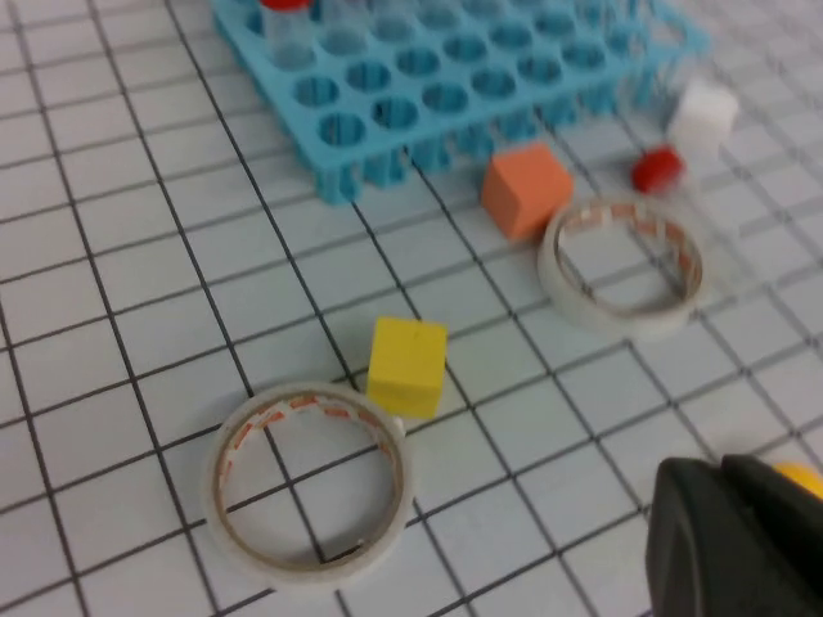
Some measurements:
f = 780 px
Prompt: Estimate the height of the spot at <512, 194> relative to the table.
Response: 3.1 centimetres

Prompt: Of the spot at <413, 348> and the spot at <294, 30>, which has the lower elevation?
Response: the spot at <413, 348>

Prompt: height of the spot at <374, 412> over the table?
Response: 1.8 centimetres

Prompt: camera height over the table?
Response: 33.8 centimetres

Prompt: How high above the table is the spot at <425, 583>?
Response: 0.0 centimetres

